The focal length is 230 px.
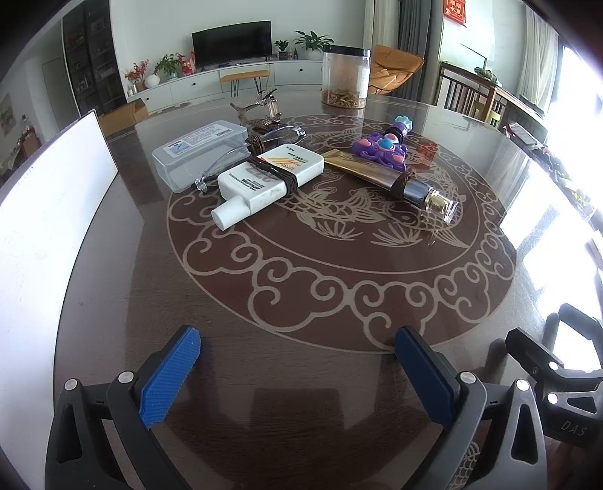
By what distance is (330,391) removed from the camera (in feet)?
0.330

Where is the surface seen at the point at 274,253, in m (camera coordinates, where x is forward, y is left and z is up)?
(0.150, 0.013, 0.005)

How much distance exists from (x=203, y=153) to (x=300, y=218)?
11.1 centimetres

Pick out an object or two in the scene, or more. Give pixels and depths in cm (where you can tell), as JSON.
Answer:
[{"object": "white bin wall", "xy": [45, 211]}, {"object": "gold tube", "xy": [392, 179], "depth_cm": 17.8}, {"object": "clear jar", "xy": [345, 77]}, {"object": "small metal ornament", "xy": [260, 109]}, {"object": "dark round table", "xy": [302, 302], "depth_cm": 13.0}, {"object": "clear plastic box", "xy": [200, 153]}]

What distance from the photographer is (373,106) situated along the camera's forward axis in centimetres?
36.2

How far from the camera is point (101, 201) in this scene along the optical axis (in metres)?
0.199

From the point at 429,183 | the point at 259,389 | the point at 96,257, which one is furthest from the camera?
the point at 429,183

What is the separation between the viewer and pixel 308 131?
0.875 ft

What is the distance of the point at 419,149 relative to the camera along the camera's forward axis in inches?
9.98

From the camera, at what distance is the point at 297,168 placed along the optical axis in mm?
180

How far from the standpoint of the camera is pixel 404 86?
1826 millimetres

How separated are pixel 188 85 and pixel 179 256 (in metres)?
2.983

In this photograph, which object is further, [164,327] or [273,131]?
[273,131]

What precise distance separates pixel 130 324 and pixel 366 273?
15.5cm

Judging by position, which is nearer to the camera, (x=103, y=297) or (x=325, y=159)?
(x=103, y=297)

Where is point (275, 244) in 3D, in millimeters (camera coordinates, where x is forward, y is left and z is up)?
(155, 13, 11)

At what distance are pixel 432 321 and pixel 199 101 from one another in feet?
10.080

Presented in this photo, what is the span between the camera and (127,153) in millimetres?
277
